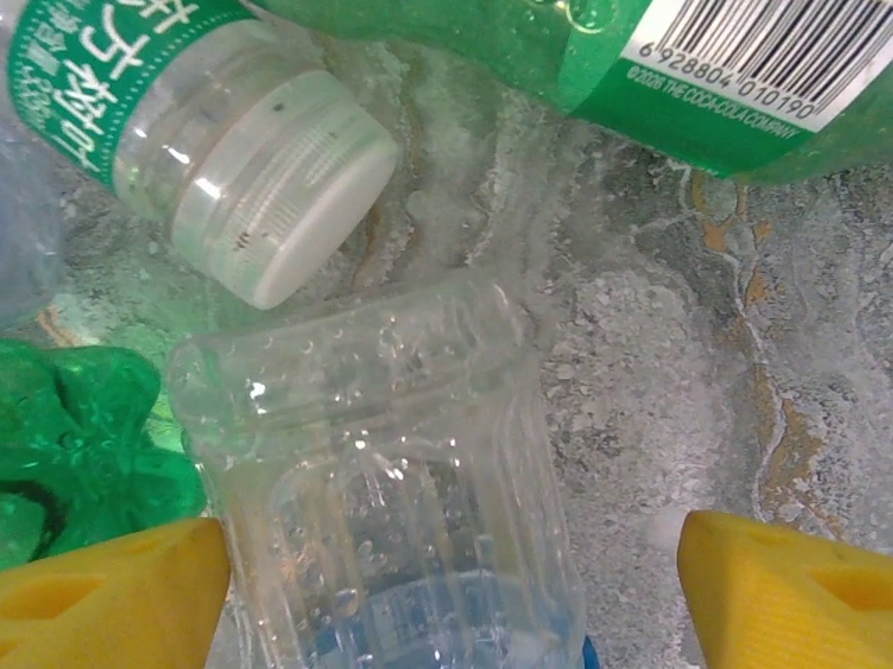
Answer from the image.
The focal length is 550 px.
Input: Suppose the robot spins its wrist half a turn around the camera's viewing axis. Would the green bottle near column 758, row 91 then appear right or left of the small white-labelled bottle near column 230, row 142?
[A] left [B] right
Output: A
Input: Reading the picture like a line of English text, which of the small white-labelled bottle near column 230, row 142 or the green bottle near column 758, row 91 would you reach last?
[A] the small white-labelled bottle [B] the green bottle
Output: B
